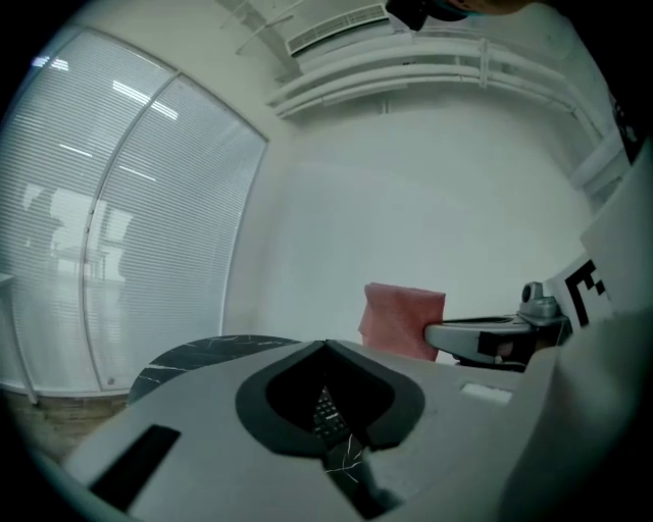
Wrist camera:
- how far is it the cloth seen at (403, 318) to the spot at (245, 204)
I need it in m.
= 1.461
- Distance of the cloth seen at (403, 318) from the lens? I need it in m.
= 0.161
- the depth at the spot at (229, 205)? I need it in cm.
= 111.2
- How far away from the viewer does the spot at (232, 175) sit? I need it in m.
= 1.079
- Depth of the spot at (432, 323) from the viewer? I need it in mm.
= 153
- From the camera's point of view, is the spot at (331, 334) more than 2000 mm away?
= No.
